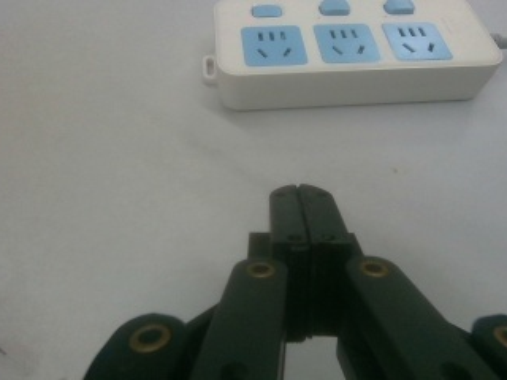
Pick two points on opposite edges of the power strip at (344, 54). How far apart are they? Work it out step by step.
True span ≈ 16.6 cm
Endpoints: (214, 54), (501, 54)
Apparent span = 501 − 214 = 287 px
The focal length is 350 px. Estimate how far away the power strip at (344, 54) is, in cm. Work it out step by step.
Depth = focal length × true span ÷ apparent span = 350 × 16.6 ÷ 287 = 20.2 cm
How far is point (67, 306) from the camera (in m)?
0.15
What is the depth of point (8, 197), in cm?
17.1
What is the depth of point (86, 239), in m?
0.16
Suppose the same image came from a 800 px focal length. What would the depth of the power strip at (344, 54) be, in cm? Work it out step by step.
Depth = focal length × true span ÷ apparent span = 800 × 16.6 ÷ 287 = 46.3 cm
